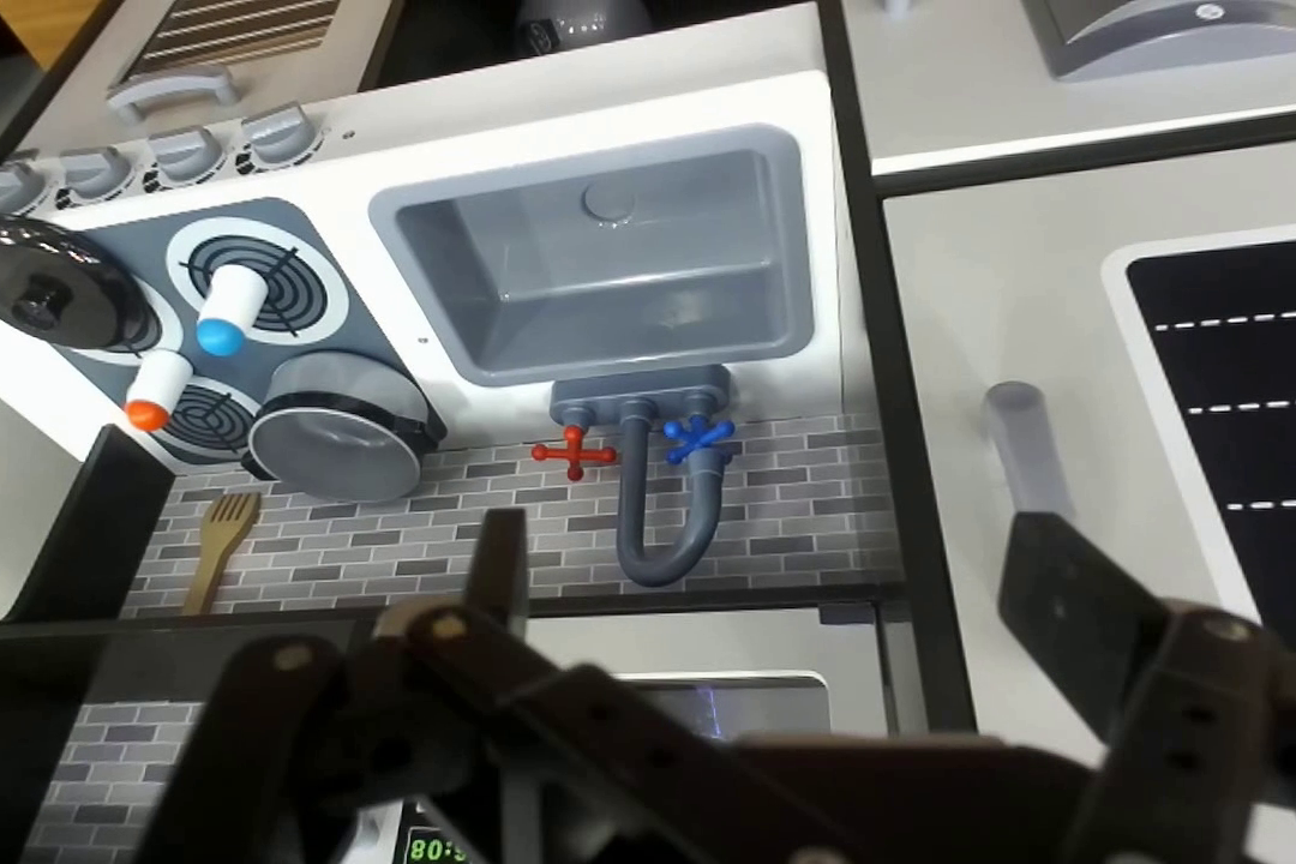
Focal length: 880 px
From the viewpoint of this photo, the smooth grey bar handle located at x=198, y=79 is 0.623 m away.
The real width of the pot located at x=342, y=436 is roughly 0.115 m.
